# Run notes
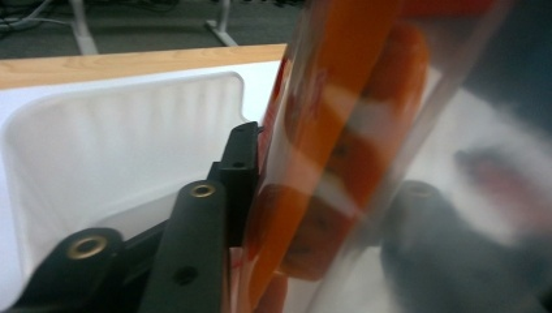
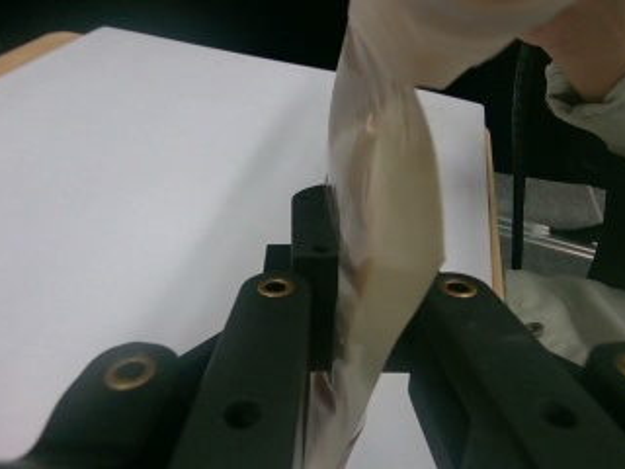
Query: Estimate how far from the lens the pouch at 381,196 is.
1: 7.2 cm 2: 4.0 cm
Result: 1
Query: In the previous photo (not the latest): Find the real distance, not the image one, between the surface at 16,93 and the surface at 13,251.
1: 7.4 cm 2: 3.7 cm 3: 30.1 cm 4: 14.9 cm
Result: 4
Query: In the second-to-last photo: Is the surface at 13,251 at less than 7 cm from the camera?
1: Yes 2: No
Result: 2
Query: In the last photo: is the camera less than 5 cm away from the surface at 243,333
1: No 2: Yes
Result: 1
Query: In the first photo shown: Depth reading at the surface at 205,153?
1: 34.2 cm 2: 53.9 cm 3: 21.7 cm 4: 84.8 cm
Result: 3
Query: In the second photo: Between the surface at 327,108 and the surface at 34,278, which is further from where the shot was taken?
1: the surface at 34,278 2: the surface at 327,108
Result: 2
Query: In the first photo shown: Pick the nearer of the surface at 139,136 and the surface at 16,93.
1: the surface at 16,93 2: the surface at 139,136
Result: 2
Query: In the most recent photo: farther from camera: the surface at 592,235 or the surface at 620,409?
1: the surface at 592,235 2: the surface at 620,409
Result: 1
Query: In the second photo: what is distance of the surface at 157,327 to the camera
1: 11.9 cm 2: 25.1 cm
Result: 2
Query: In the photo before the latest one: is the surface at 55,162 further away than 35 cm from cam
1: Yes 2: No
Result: 2
